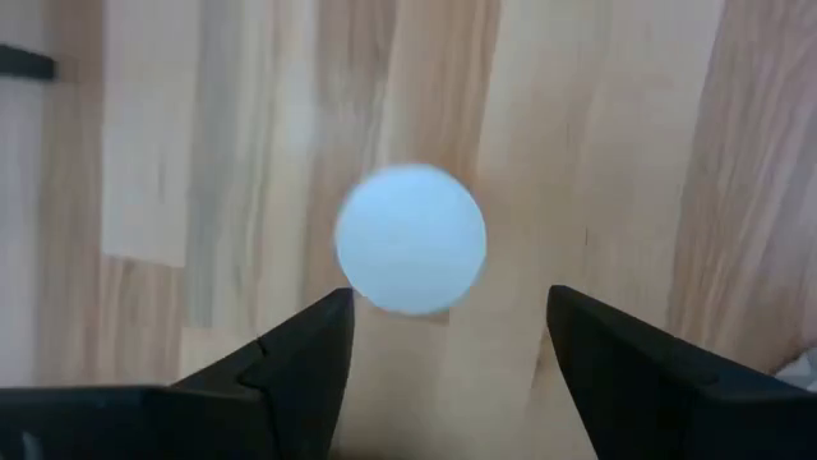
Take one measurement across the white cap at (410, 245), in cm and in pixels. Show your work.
Actual size ≈ 4.6 cm
Edges: (410, 164), (410, 313)
Size in pixels = 313 − 164 = 149 px
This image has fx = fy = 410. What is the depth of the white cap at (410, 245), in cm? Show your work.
Distance = focal length × actual size / size in pixels = 410 × 4.6 / 149 = 12.7 cm
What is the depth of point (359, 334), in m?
0.200
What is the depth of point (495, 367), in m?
0.197
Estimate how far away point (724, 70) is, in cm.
17.3
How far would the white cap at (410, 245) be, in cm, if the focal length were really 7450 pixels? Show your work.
Distance = focal length × actual size / size in pixels = 7450 × 4.6 / 149 = 230.0 cm
